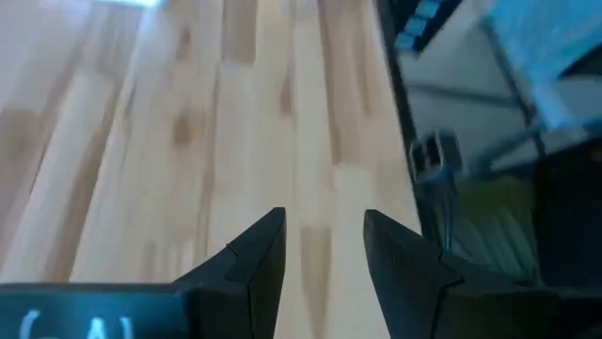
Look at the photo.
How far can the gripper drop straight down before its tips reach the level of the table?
The tips are 0.176 metres up.
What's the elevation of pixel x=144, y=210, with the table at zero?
Its height is 0.000 metres.
